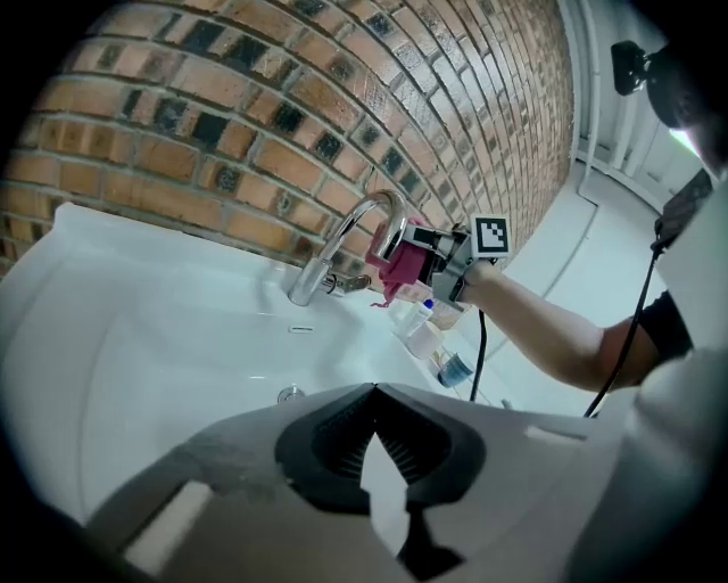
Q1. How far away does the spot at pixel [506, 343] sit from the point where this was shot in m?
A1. 1.04 m

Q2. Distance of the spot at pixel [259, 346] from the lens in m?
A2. 0.28 m

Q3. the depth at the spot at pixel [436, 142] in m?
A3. 0.29 m

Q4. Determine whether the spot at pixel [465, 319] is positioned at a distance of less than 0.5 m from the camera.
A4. No

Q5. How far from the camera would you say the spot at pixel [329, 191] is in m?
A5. 0.29 m

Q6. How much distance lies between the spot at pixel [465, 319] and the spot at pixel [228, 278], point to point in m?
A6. 1.46 m

